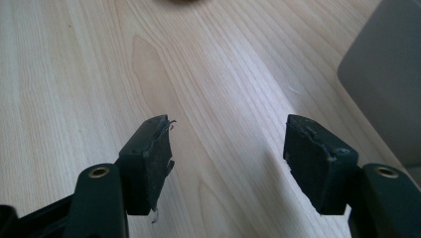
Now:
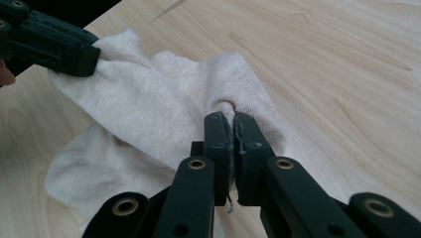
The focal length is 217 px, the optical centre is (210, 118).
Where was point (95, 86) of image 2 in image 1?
out of view
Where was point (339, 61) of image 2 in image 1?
out of view
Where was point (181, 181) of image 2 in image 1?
on the gripper
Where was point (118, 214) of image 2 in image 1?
on the gripper
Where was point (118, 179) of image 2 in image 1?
out of view
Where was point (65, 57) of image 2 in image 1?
out of view
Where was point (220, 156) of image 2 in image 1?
on the gripper
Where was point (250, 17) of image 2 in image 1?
out of view
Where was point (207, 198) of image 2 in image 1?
on the gripper
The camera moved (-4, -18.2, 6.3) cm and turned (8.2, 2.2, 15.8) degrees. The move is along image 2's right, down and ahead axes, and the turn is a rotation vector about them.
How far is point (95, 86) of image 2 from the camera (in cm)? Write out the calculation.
Same point in image 1: out of view, so can't triangulate
Estimated depth ≈ 13.4 cm
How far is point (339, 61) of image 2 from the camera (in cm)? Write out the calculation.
Same point in image 1: out of view, so can't triangulate
Estimated depth ≈ 18.3 cm
